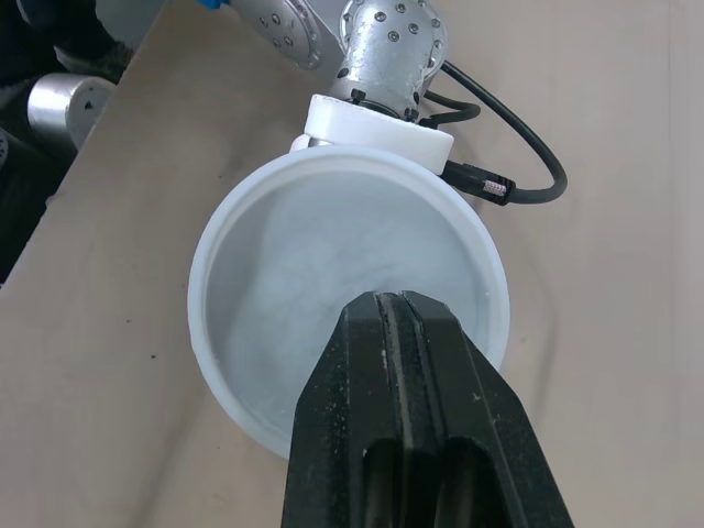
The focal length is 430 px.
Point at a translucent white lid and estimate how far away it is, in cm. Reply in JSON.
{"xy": [287, 253], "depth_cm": 10.3}
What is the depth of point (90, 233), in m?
0.222
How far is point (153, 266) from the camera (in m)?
0.223
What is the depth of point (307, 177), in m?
0.094
